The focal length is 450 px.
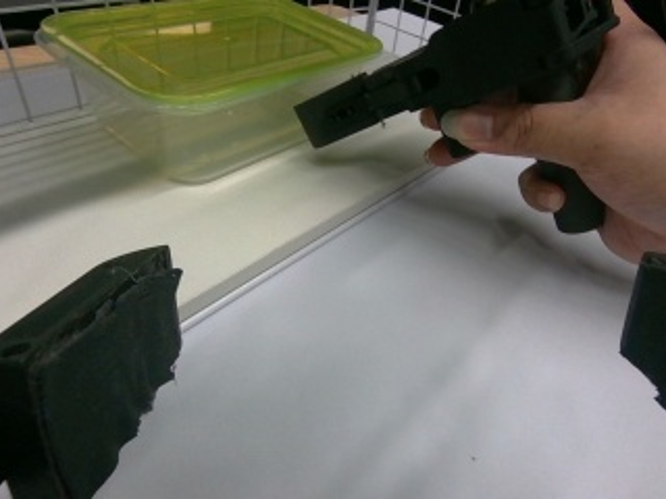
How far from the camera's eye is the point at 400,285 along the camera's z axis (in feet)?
0.691

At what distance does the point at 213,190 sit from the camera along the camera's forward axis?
22.3 centimetres

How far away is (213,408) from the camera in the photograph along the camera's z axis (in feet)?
0.515

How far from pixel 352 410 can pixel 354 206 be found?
106mm

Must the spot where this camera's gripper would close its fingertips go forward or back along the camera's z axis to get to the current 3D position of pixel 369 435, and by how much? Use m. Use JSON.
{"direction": "forward", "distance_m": 0.043}

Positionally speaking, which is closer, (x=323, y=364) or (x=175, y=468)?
(x=175, y=468)

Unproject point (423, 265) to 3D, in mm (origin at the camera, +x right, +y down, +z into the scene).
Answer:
(45, 8, 223)

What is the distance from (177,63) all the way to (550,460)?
29.2 cm

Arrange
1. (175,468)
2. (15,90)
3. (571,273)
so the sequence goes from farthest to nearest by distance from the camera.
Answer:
(15,90)
(571,273)
(175,468)

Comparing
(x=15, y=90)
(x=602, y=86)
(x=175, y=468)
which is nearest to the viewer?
(x=175, y=468)

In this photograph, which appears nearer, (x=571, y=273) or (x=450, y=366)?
(x=450, y=366)

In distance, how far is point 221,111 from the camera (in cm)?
20.5

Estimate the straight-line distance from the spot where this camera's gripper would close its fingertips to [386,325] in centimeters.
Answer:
8.4

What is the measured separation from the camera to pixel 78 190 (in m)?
0.210

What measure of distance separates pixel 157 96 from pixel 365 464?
0.157m

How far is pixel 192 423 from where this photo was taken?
6.00 inches

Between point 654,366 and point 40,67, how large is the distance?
356mm

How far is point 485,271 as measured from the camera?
0.738ft

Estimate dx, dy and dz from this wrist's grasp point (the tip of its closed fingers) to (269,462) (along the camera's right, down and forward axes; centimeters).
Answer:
(-3.6, 6.1, 3.2)

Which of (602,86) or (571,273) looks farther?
(571,273)

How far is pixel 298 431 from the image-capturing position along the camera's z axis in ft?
0.506

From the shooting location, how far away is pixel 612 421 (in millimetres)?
169

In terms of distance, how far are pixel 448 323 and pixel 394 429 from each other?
2.27 inches

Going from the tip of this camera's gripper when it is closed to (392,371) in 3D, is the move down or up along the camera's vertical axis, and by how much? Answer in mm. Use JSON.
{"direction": "down", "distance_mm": 40}

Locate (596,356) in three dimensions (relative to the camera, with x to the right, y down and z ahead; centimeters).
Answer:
(11.6, 4.7, 19.2)

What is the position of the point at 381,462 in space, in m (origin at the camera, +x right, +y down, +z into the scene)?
(0.016, 0.071, 0.149)
